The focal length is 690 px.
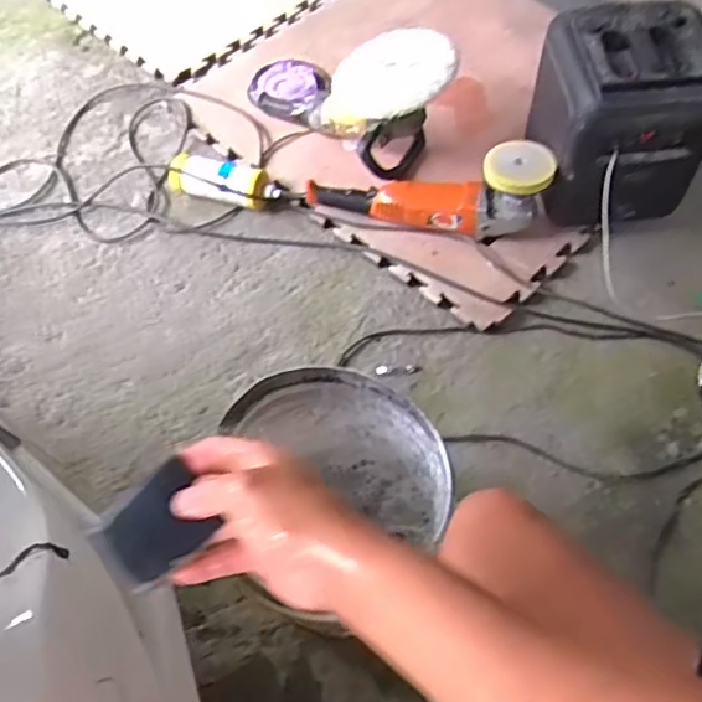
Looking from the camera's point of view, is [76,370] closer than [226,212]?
Yes

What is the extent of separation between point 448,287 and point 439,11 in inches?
37.51

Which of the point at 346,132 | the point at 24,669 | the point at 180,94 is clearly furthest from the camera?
the point at 180,94

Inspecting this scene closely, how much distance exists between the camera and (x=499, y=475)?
1.154m

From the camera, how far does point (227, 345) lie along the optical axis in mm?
1339

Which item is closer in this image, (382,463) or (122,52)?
(382,463)

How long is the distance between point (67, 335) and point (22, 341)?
0.086 m

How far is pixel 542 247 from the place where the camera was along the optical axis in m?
1.381

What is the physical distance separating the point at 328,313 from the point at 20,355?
0.609 metres

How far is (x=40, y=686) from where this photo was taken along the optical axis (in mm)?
450

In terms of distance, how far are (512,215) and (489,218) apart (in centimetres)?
4.8

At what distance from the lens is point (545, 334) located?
4.146 feet

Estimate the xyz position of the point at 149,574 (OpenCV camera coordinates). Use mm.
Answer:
(-123, 137, 422)

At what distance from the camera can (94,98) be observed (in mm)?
1788

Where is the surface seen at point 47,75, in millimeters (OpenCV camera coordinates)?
(-817, -743, 1868)

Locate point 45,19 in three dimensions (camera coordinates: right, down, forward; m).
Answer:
(-0.878, -0.952, 1.991)

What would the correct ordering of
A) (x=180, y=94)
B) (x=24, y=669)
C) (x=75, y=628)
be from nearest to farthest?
(x=24, y=669) < (x=75, y=628) < (x=180, y=94)

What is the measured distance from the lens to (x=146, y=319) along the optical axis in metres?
1.392

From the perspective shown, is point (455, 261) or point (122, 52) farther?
point (122, 52)

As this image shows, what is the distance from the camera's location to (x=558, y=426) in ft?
3.983

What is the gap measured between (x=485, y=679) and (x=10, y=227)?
5.029ft

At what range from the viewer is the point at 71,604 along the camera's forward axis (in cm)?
52.4

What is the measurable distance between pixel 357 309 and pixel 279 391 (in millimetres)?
473
